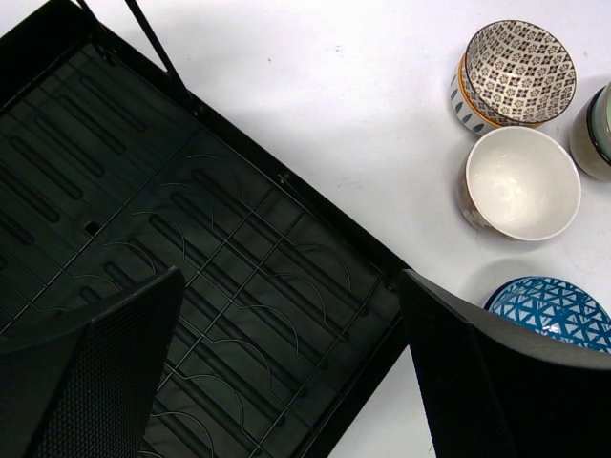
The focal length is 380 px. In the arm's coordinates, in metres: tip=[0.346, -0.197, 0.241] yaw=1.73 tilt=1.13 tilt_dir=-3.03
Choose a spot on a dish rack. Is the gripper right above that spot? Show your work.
Dish rack: pixel (130, 181)
Where the gripper would land: (278, 303)
Error right in the picture ~ -0.148 m
Error up in the picture ~ 0.114 m
Picture right, in the arm's axes = (cos(yaw), sin(yaw)) = (cos(1.73), sin(1.73)) = (-0.159, 0.987)
Picture up, in the arm's axes = (-sin(yaw), cos(yaw)) = (-0.987, -0.159)
Move = error right * picture right + error up * picture up = -0.148 * (-0.159, 0.987) + 0.114 * (-0.987, -0.159) = (-0.089, -0.164) m
New position = tip + move = (0.346, -0.197) + (-0.089, -0.164) = (0.257, -0.361) m
Distance to move = sqrt((-0.089)**2 + (-0.164)**2) = 0.187 m
Lined up (within 0.02 m)? 0.187 >= 0.02, so no
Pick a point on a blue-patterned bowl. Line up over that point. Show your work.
Blue-patterned bowl: pixel (548, 305)
Where the gripper would land: (278, 303)
Error right in the picture ~ 0.259 m
Error up in the picture ~ 0.001 m
Picture right, in the arm's axes = (cos(yaw), sin(yaw)) = (cos(1.73), sin(1.73)) = (-0.159, 0.987)
Picture up, in the arm's axes = (-sin(yaw), cos(yaw)) = (-0.987, -0.159)
Move = error right * picture right + error up * picture up = 0.259 * (-0.159, 0.987) + 0.001 * (-0.987, -0.159) = (-0.042, 0.255) m
New position = tip + move = (0.346, -0.197) + (-0.042, 0.255) = (0.304, 0.058) m
Distance to move = sqrt((-0.042)**2 + 0.255**2) = 0.258 m
Lined up before moving (within 0.02 m)? 0.258 >= 0.02, so no
